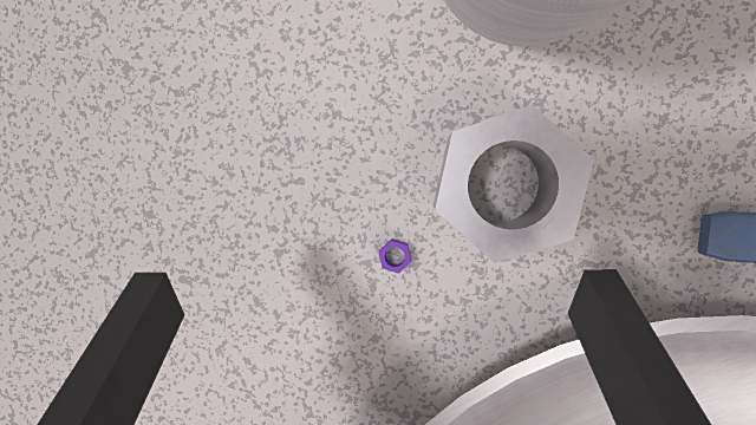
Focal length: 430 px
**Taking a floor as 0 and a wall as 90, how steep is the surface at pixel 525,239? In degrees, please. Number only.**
0

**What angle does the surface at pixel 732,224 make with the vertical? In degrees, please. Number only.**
87

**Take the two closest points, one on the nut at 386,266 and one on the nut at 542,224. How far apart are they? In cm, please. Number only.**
1.5

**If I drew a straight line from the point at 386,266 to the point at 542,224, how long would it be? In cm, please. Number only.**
4.9

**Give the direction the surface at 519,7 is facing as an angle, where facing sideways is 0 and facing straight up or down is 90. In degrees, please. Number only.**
7

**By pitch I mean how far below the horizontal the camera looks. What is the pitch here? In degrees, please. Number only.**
82

